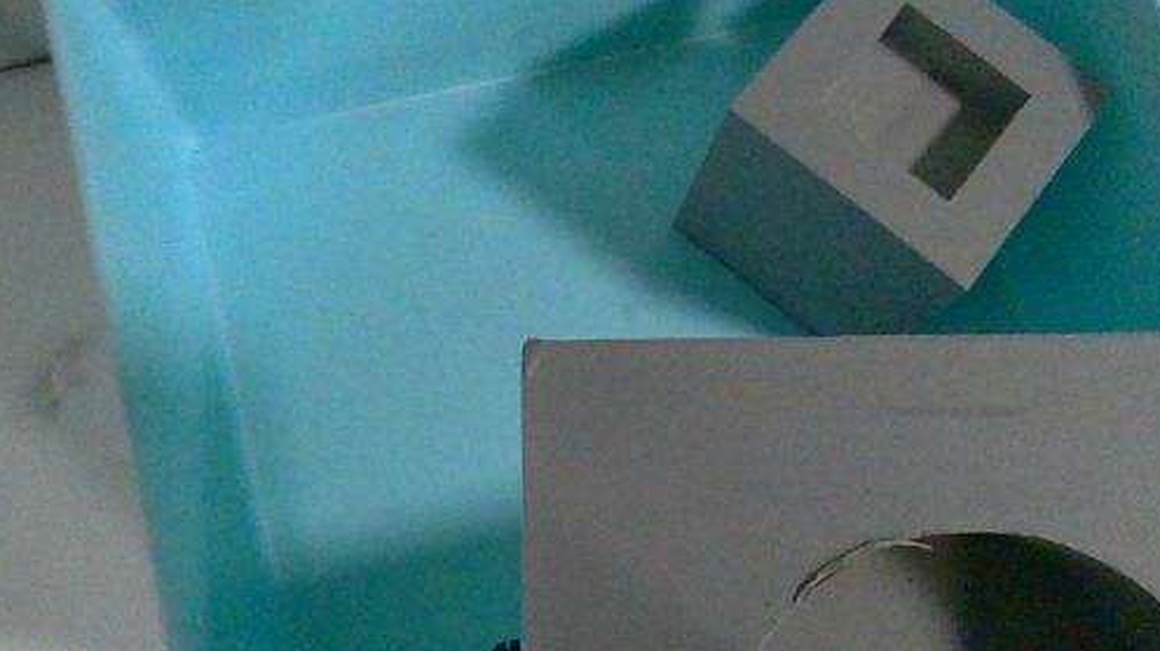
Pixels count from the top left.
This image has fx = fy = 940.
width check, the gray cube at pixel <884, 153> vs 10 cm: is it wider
no
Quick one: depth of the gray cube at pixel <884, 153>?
It's about 287 mm away.
